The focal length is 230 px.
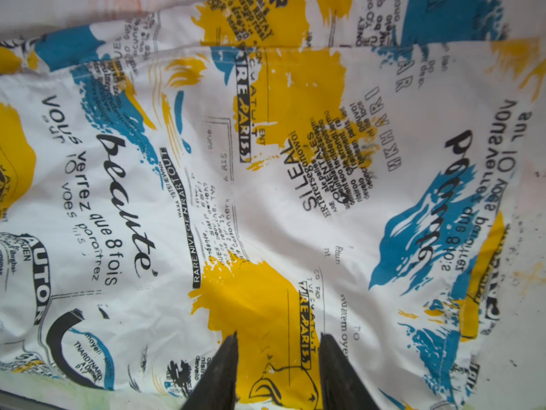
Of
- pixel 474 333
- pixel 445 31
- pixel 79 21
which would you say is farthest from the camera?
pixel 474 333

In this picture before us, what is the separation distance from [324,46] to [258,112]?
51 millimetres

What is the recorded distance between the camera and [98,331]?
0.630 feet

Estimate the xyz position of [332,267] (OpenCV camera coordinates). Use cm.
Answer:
(4.6, 4.5, 17.2)

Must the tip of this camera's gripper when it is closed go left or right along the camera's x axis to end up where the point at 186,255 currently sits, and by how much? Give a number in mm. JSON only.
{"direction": "left", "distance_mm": 71}

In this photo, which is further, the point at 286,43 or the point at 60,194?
the point at 60,194

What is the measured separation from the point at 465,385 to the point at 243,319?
0.200 meters

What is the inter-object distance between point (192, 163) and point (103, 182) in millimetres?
71

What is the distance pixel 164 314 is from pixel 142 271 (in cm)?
3.8

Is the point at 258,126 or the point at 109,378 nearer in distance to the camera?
the point at 258,126

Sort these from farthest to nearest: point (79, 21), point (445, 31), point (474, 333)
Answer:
point (474, 333) > point (79, 21) > point (445, 31)

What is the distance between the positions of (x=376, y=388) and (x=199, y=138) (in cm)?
23.1

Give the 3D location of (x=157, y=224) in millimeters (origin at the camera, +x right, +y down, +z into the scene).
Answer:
(-90, 15, 181)

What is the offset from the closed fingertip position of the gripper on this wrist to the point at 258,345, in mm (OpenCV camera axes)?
(-13, 51, 89)

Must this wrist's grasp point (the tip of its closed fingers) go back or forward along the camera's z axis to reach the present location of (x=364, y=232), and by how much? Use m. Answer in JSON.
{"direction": "forward", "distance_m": 0.069}

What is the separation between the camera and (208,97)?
5.79 inches

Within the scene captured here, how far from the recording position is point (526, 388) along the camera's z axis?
7.15 inches

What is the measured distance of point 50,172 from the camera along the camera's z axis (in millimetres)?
170

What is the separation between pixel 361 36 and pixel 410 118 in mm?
52

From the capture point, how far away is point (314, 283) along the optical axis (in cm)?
17.7

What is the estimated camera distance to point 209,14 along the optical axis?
5.45 inches

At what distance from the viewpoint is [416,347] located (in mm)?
182

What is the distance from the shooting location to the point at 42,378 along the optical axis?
25.8 centimetres

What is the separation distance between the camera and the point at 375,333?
18.1 centimetres

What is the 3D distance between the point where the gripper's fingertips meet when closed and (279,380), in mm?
113

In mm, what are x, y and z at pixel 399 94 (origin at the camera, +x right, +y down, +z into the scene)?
(75, -61, 136)

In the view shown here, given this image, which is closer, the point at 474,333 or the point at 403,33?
the point at 403,33
